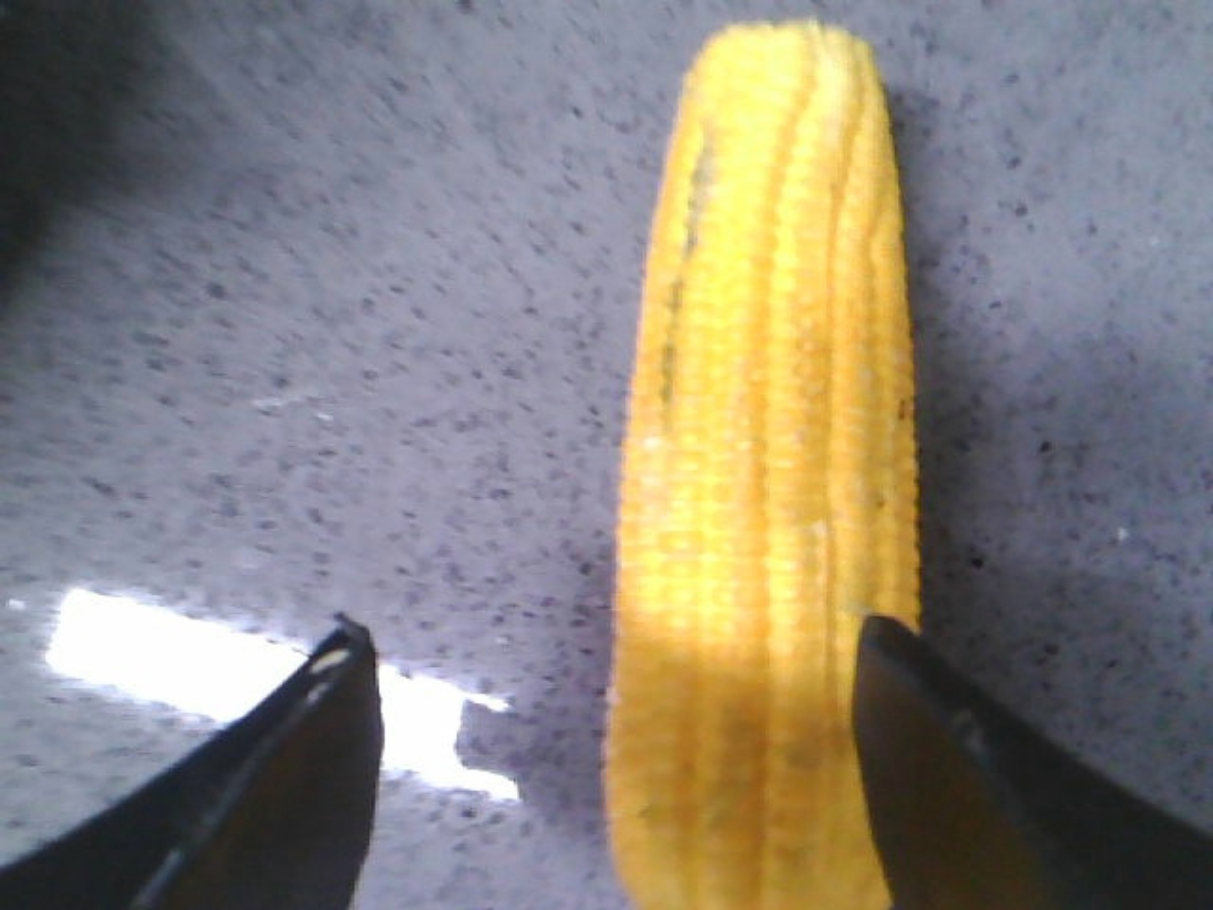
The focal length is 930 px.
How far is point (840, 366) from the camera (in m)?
0.147
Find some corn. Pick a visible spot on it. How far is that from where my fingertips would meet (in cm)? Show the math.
Where the fingertips would meet: at (619, 687), depth: about 11.7 cm
Corn: at (768, 493), depth: about 14.2 cm
Forward = object depth - fingertip depth = 14.2 - 11.7 = 2.5 cm
Right of the fingertips: about 2.3 cm
Down from the fingertips: about -2.3 cm
Straight-line distance = sqrt(forward^2 + right^2 + down^2) = sqrt(2.5^2 + 2.3^2 + (-2.3)^2) = 4.1 cm
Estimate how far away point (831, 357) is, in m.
0.147
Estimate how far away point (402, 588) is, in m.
0.193
